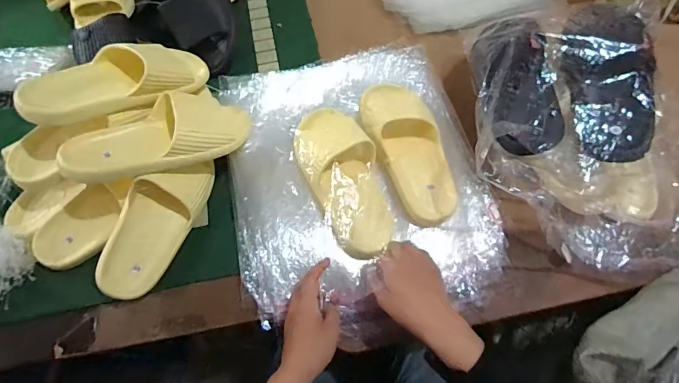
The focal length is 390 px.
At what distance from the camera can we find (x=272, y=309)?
52.7 centimetres

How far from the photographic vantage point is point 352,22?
801 millimetres

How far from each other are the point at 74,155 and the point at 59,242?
143mm

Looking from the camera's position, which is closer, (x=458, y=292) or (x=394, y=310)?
(x=394, y=310)

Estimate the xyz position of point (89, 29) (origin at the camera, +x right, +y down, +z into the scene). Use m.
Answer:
(-0.453, -0.293, 0.703)

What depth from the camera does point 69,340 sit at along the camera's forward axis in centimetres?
52.5

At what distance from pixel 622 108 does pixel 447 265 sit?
0.30 m

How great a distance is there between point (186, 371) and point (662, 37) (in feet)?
4.44

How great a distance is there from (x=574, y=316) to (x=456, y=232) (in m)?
0.26

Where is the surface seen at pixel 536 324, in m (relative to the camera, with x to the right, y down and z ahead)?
(0.331, 0.223, 0.658)

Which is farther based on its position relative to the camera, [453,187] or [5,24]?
[5,24]

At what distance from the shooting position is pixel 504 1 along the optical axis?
0.69 m

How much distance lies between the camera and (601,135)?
490 millimetres

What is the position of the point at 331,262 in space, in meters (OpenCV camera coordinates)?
(-0.010, 0.096, 0.533)

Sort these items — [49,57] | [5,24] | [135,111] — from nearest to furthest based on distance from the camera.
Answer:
[135,111] → [49,57] → [5,24]

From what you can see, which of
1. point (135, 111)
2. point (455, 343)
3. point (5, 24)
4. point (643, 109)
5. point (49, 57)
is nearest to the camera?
point (455, 343)

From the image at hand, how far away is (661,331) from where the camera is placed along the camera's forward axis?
1.653ft

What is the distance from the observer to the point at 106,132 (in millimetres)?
526

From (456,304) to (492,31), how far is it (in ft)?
1.36

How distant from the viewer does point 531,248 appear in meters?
0.60

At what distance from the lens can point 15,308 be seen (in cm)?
55.2

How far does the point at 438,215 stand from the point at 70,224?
0.53 meters

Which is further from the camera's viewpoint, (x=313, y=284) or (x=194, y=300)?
(x=194, y=300)
